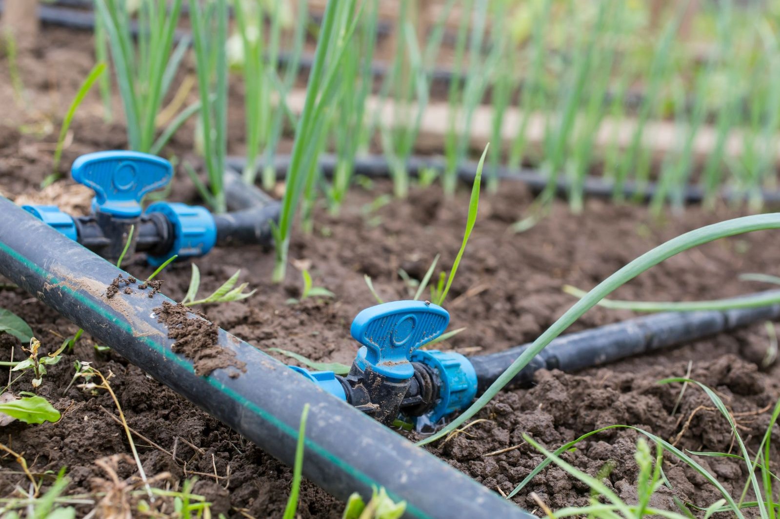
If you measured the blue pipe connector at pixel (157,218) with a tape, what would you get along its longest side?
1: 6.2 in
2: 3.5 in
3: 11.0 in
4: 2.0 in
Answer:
2
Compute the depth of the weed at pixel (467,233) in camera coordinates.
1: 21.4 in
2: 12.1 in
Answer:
2
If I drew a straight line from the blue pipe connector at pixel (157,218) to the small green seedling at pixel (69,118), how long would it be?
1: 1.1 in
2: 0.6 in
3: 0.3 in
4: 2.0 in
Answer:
4
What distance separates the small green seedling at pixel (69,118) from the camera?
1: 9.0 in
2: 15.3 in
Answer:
2
